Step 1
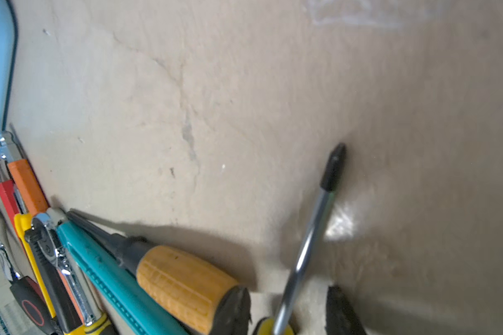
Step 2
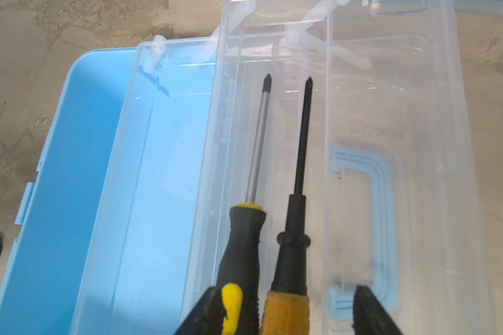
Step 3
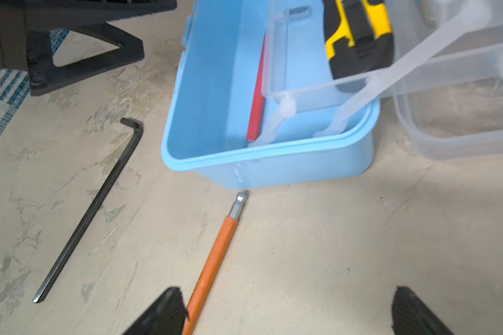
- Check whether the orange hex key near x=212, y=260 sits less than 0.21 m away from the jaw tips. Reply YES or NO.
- YES
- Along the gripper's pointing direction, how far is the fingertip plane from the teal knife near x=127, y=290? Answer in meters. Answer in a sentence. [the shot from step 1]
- The along-axis distance from the fingertips to the teal knife near x=127, y=290 works out to 0.048 m.
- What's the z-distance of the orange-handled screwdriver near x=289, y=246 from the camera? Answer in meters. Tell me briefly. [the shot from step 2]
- The orange-handled screwdriver near x=289, y=246 sits 0.129 m from the camera.
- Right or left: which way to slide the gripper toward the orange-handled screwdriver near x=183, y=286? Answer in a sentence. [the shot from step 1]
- To bring the tool in line with the orange-handled screwdriver near x=183, y=286, nudge it left.
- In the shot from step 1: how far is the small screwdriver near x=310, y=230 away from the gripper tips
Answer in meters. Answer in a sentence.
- The gap between the jaw tips and the small screwdriver near x=310, y=230 is about 0.027 m.
